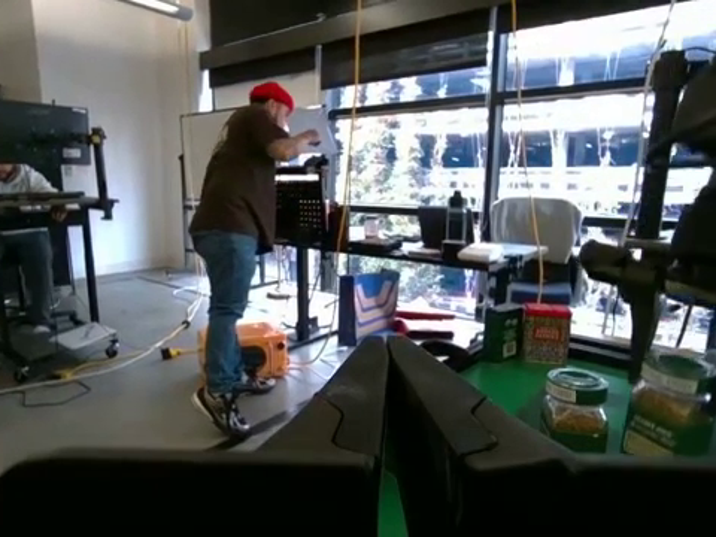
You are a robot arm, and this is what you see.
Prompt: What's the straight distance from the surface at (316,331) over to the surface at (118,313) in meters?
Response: About 1.6 m

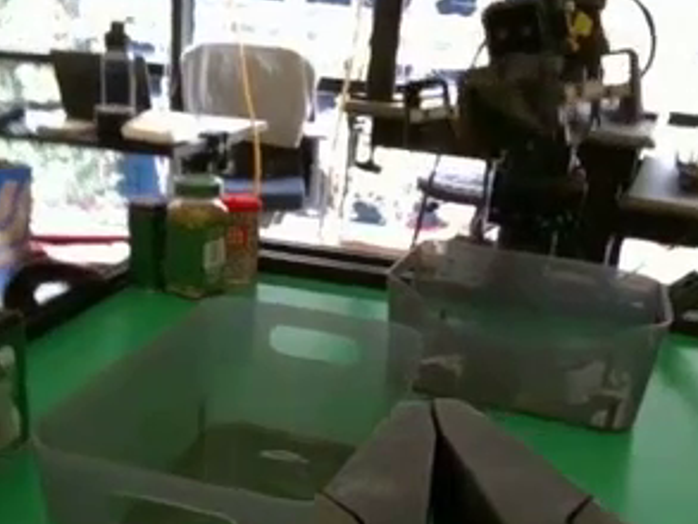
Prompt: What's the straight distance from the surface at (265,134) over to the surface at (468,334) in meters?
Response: About 2.6 m

